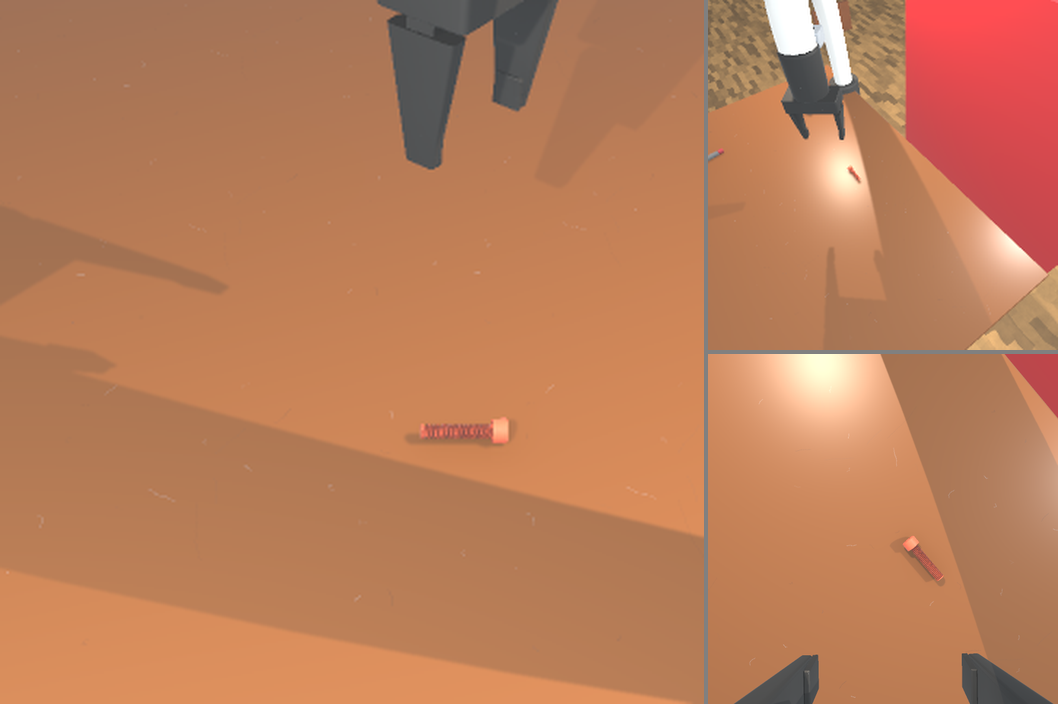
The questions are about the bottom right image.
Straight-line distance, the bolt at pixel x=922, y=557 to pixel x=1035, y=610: 112 millimetres.
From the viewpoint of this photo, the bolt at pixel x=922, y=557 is 287 millimetres away.
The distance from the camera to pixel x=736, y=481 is 297 millimetres.
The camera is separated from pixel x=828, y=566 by 298 millimetres.
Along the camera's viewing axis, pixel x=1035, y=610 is 296 millimetres out.
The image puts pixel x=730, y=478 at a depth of 297 millimetres.
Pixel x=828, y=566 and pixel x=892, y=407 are 151 millimetres apart.
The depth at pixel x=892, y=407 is 292 millimetres.
